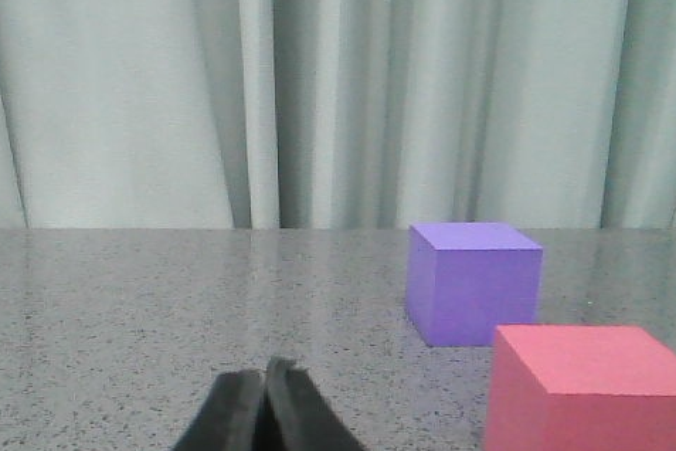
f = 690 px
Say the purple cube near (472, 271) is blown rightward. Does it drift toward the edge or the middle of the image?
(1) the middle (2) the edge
2
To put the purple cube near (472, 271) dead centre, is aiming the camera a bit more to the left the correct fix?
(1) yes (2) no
2
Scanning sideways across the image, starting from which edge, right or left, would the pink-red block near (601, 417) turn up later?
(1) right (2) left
2
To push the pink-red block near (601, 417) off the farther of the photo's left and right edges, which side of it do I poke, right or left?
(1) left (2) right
2
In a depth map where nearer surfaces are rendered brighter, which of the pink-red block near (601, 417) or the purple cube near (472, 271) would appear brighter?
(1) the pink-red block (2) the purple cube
1
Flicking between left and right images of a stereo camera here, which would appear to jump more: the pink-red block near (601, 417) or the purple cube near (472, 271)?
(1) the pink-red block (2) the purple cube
1
